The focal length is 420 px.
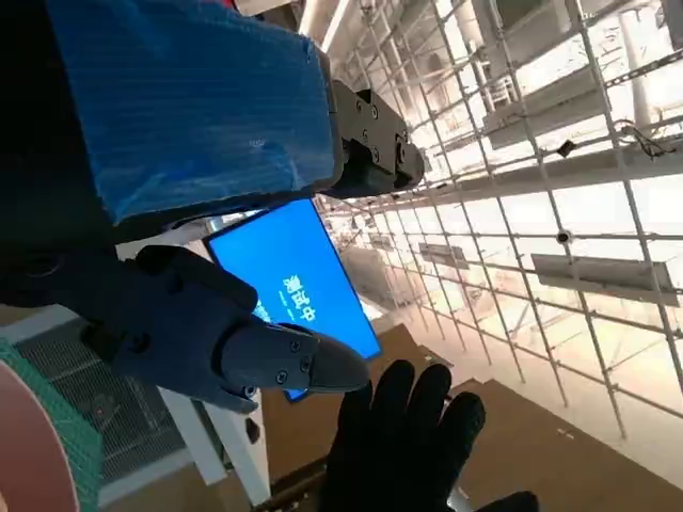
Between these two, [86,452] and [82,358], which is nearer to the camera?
[86,452]

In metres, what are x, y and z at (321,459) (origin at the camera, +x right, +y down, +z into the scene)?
(-0.140, 1.528, 3.173)

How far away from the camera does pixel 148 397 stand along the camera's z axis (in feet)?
4.327

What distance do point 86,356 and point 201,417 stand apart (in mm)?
433

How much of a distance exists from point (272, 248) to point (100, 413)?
2.439 feet

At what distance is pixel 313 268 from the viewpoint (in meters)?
1.340

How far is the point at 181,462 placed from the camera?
136.0cm

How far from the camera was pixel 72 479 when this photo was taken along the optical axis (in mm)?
285

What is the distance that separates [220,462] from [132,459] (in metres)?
0.383

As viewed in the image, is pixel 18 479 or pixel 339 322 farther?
pixel 339 322

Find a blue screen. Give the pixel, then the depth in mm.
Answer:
[294, 289], 1331 mm

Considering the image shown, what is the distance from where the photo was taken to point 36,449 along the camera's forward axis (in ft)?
0.926

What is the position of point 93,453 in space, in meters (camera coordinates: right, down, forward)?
(-0.299, 0.237, 0.502)

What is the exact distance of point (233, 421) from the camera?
114.7cm

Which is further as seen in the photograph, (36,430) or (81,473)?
(81,473)

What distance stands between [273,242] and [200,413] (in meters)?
0.530

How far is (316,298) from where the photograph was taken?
1354 mm

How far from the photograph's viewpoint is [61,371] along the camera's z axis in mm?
1249
